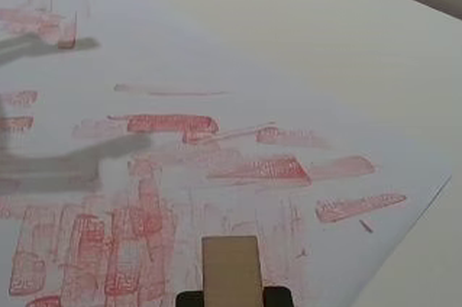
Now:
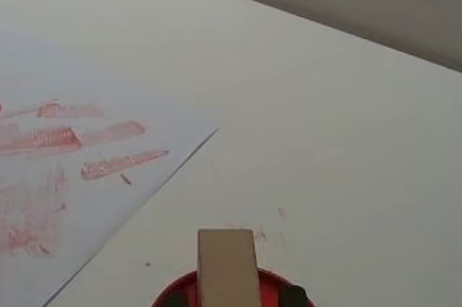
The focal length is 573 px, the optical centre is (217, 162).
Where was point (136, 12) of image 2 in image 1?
[342, 29]
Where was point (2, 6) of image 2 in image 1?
[202, 12]
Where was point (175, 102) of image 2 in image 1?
[401, 137]
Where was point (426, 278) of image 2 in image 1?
out of view
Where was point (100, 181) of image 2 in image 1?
[337, 225]
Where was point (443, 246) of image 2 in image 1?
out of view
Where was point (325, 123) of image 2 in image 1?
out of view
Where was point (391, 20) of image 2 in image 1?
out of view
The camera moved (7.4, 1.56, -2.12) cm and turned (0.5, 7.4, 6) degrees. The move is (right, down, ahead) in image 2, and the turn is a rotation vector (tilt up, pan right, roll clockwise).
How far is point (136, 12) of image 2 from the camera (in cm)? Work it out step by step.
Match in image 1: (342, 29)
Lens distortion: small
With the camera's turn undone = (342, 29) rotated by (-0.5, -7.4, -6) degrees = (252, 28)
Shift in x = 252 - 136 = 116 px
Pixels from centre = 252 - 217 = 35 px
Depth = (focal length · move right - pixels from centre · move ahead) / shift = (573 · 7.4 - 35 · (-2.12)) / 116 = (4240.2 - (-74.2)) / 116 = 4314.4 / 116 = 37.2 cm
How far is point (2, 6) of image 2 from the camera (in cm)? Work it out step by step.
Match in image 1: (202, 12)
Lens distortion: small
With the camera's turn undone = (202, 12) rotated by (-0.5, -7.4, -6) degrees = (112, 22)
Shift in x = 112 - 2 = 110 px
Pixels from centre = 112 - 217 = -105 px
Depth = (focal length · move right - pixels from centre · move ahead) / shift = (573 · 7.4 - (-105) · (-2.12)) / 110 = (4240.2 - 222.6) / 110 = 4017.6 / 110 = 36.5 cm
